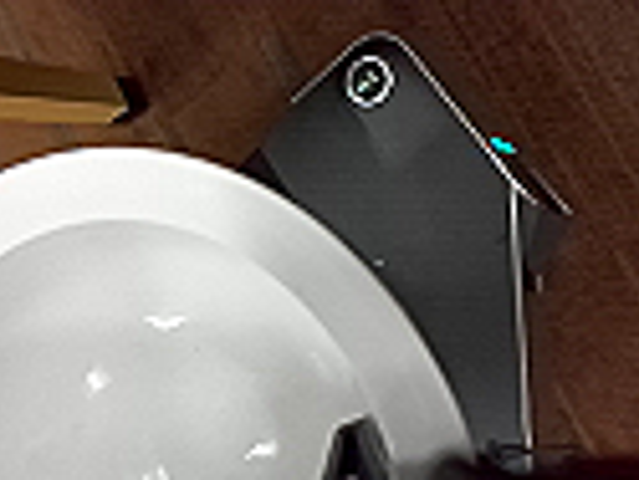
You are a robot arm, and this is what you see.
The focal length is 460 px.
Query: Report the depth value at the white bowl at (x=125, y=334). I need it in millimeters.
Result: About 169 mm
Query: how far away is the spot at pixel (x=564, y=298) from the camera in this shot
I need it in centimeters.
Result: About 74.6 cm
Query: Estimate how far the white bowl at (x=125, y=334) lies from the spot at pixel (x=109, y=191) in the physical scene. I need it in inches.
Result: About 2.1 in
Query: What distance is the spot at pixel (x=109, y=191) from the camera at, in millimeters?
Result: About 157 mm
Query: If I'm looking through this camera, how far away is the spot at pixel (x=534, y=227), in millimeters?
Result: About 474 mm
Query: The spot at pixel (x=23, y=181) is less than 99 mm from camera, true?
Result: No
